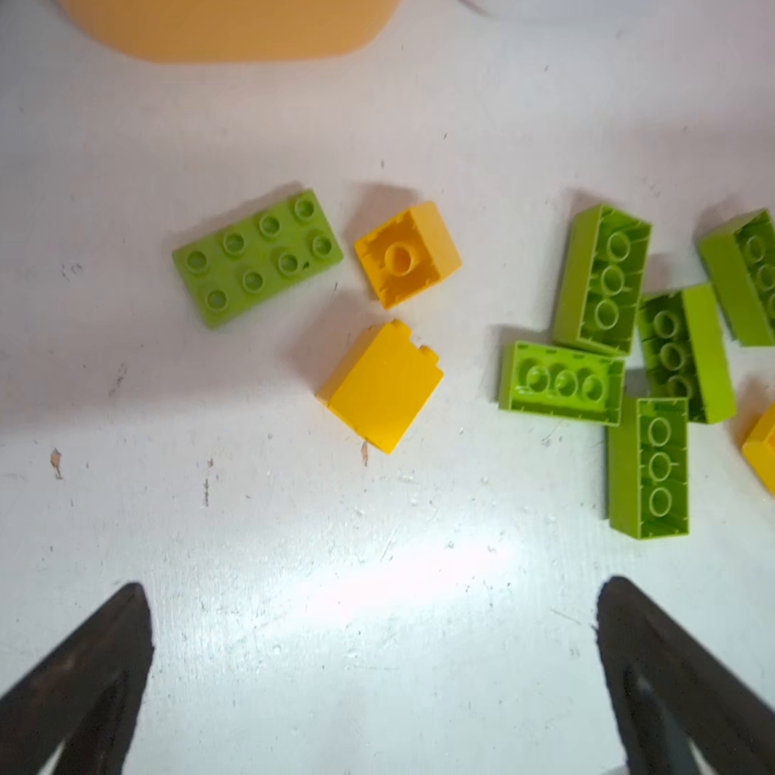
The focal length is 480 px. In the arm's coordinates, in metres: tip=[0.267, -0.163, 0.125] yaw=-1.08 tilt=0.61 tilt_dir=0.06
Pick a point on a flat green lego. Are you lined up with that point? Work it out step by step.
Flat green lego: at (257, 257)
Spot straight below the gripper: (288, 490)
Offset right in the picture ≈ -0.016 m
Offset up in the picture ≈ 0.091 m
Picture right, in the arm's axes = (cos(yaw), sin(yaw)) = (cos(-1.08), sin(-1.08)) = (0.471, -0.882)
Picture up, in the arm's axes = (-sin(yaw), cos(yaw)) = (0.882, 0.471)
Move = offset right · picture right + offset up · picture up = -0.016 · (0.471, -0.882) + 0.091 · (0.882, 0.471) = (0.073, 0.057) m
New position = tip + move = (0.267, -0.163) + (0.073, 0.057) = (0.340, -0.106) m
Length of the move = √(0.073² + 0.057²) = 0.093 m
Lined up (within 0.02 m)? 0.093 ≥ 0.02, so no
